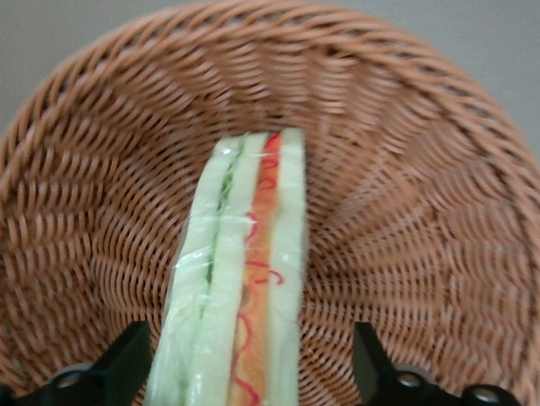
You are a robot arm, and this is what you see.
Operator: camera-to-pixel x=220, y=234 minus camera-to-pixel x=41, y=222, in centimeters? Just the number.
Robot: -5.2
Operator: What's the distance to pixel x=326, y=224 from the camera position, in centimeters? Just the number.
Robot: 21.1
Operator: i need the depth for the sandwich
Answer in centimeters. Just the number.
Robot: 13.3
